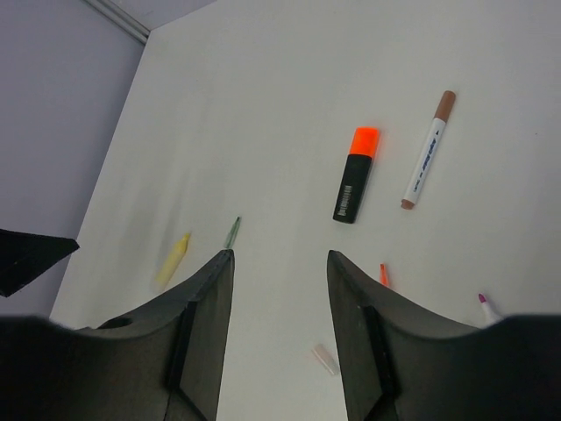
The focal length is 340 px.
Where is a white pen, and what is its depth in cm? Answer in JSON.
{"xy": [447, 103], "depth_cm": 33.0}
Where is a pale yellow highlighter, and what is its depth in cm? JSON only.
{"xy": [178, 252], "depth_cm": 50.6}
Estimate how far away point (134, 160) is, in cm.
67.9
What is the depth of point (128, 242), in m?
0.607
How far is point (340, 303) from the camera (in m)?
0.114
